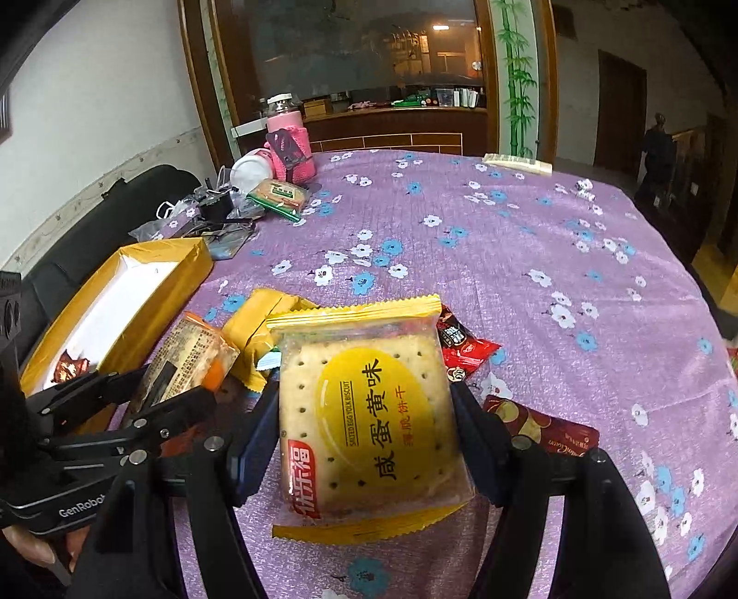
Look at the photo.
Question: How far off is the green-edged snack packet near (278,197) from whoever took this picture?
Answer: Roughly 36.9 cm

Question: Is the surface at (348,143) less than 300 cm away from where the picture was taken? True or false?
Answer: True

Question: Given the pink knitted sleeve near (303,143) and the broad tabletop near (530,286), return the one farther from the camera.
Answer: The pink knitted sleeve

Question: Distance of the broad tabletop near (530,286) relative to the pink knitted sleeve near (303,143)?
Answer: Roughly 46.0 cm

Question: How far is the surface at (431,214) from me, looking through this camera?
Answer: Roughly 33.5 cm

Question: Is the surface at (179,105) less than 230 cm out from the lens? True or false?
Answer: True

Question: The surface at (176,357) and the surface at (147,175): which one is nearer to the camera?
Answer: The surface at (176,357)

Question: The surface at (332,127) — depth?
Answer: Roughly 104.9 cm

